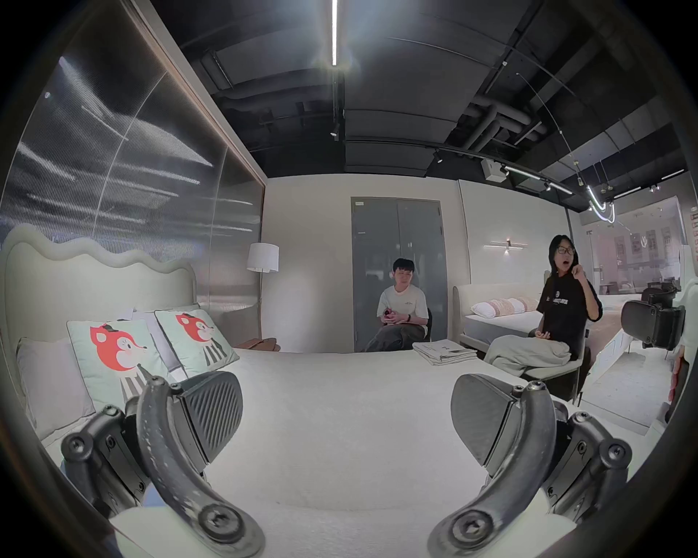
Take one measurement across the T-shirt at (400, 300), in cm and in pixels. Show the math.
True size ≈ 46.2 cm
Opposite edges: (379, 299), (425, 302)
Size in the image = sqrt((425 - 379)^2 + (302 - 299)^2) = 46 px
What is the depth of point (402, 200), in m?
3.004
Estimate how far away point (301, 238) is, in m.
2.930
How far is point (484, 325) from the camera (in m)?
2.118
